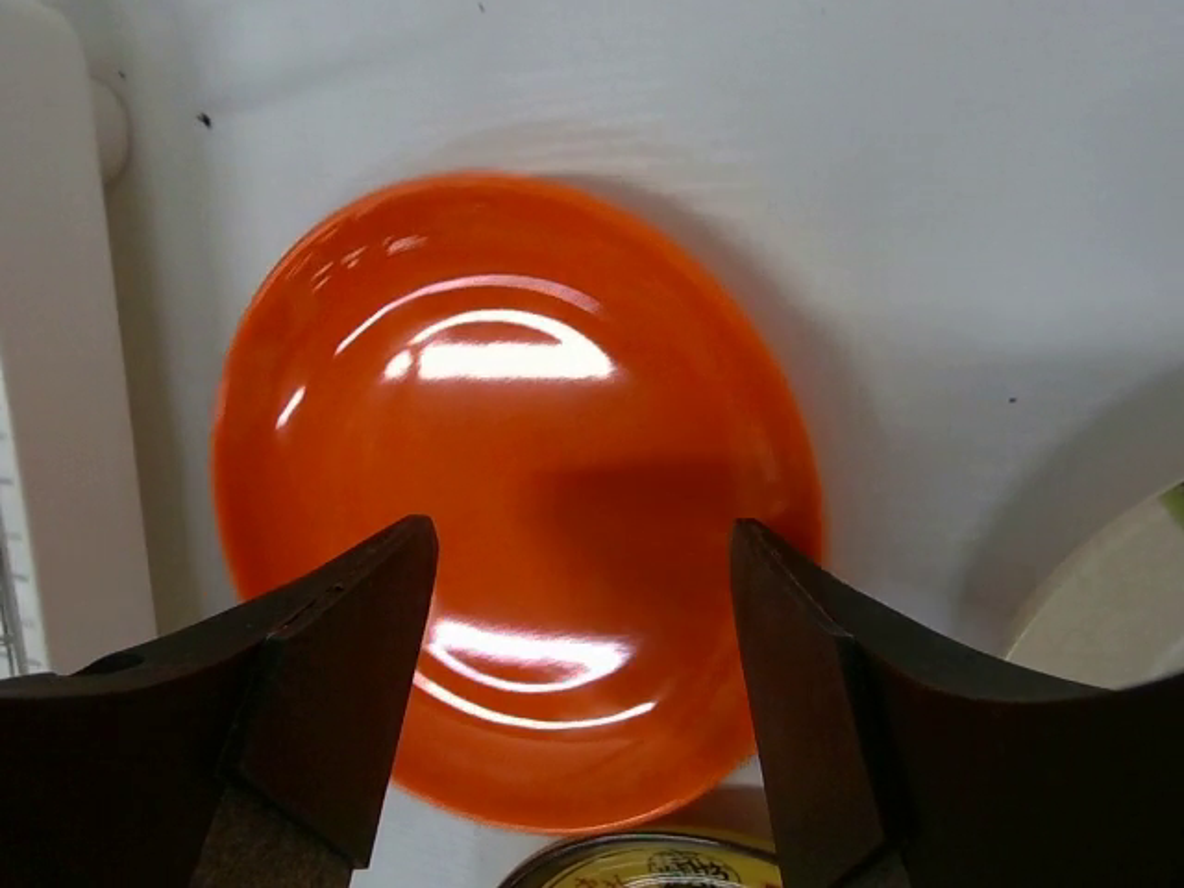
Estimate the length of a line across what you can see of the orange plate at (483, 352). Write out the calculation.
Real size: about 15.1 cm
Edges: (310, 235), (744, 757)
Size in the image = sqrt((744 - 310)^2 + (757 - 235)^2) = 679 px
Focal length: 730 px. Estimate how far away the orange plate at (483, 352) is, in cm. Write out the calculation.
Distance from the camera = focal length * real size / size in the image = 730 * 15.1 / 679 = 16.2 cm
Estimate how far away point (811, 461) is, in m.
0.146
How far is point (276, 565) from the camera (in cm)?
19.2
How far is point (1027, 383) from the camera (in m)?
0.131
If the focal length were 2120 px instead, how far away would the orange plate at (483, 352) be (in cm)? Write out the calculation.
Distance from the camera = focal length * real size / size in the image = 2120 * 15.1 / 679 = 47.1 cm
